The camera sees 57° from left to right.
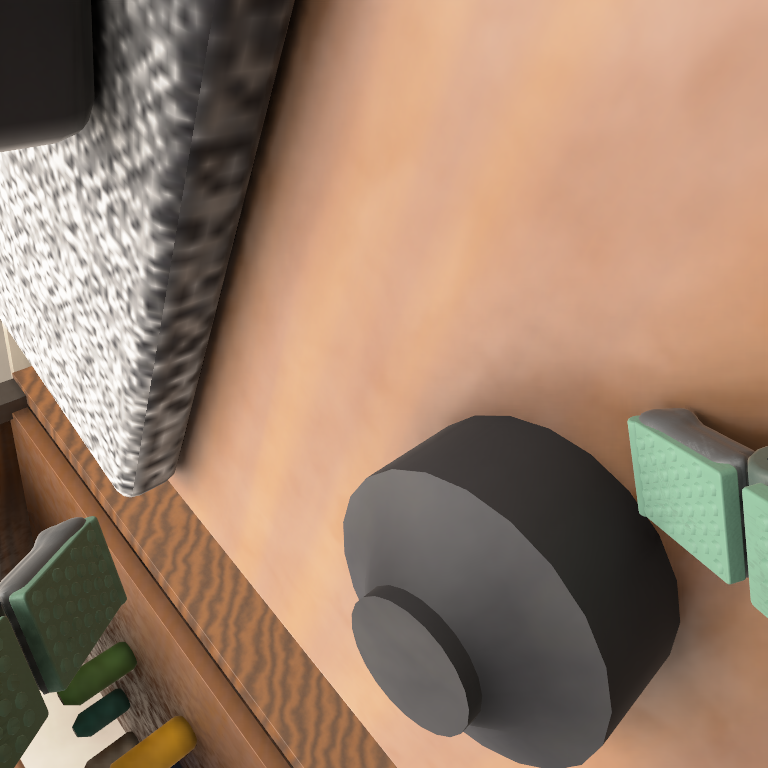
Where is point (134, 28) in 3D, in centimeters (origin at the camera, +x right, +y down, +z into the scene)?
(-6.8, -9.7, 19.0)

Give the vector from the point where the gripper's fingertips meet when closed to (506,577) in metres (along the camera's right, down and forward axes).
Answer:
(0.029, 0.015, -0.009)

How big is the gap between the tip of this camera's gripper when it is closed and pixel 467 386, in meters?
0.050

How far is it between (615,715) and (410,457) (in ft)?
0.255

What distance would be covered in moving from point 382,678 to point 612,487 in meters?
0.079

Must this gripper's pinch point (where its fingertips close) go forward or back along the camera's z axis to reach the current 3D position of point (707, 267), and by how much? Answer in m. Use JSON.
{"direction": "back", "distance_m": 0.029}

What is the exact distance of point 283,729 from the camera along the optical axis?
1.390 meters

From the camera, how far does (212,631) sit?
1.484 metres

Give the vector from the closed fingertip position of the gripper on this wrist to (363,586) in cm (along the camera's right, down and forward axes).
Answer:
(-0.6, 3.1, 4.0)

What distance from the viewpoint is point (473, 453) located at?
179 millimetres

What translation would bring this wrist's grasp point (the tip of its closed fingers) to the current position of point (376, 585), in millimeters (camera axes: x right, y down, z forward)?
(-1, 23, 12)

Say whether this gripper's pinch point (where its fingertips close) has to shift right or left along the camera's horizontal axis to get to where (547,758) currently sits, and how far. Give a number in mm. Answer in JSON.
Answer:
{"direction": "right", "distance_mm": 43}

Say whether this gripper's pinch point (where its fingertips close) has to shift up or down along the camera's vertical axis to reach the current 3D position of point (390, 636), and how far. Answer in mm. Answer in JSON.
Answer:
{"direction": "down", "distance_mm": 34}

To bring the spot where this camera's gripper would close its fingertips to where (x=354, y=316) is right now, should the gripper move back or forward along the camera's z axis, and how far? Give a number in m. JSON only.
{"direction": "forward", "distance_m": 0.057}

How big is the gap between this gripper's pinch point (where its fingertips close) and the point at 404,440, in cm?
6.4

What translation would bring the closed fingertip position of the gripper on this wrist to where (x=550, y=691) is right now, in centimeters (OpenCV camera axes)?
(4.0, 4.2, -0.6)

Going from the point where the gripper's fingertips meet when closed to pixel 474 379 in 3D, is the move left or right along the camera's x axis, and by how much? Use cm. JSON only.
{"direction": "right", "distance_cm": 2.6}

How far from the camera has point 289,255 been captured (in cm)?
23.9

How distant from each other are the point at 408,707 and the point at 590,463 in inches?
3.12

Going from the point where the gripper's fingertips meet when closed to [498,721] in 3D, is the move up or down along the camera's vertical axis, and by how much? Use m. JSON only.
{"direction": "down", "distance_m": 0.054}
